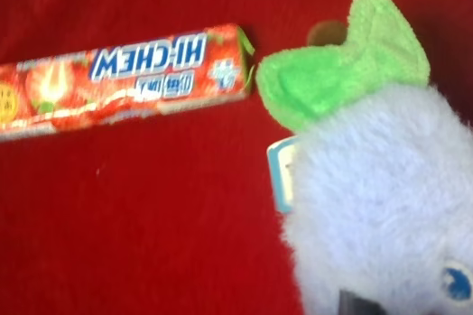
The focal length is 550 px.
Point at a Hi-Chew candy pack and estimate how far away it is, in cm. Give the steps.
Pixel: (103, 82)
Endpoints: (99, 50), (112, 123)
Size in the image = sqrt((112 - 99)^2 + (123 - 50)^2) = 74 px
Actual size ≈ 3.2 cm
Depth = focal length * actual size / size in the image = 550 * 3.2 / 74 = 23.8 cm
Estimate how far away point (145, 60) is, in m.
0.233
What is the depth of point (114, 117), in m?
0.241
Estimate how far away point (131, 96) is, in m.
0.233
